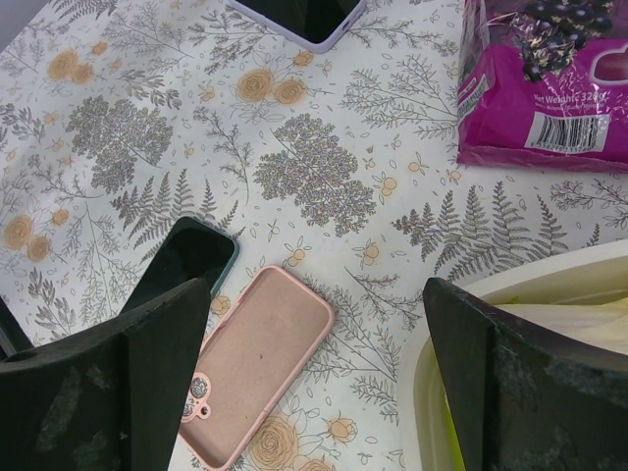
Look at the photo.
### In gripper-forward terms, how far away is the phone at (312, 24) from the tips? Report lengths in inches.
12.7 in

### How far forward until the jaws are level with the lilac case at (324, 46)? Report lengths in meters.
0.300 m

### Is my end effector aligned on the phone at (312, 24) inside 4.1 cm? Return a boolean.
true

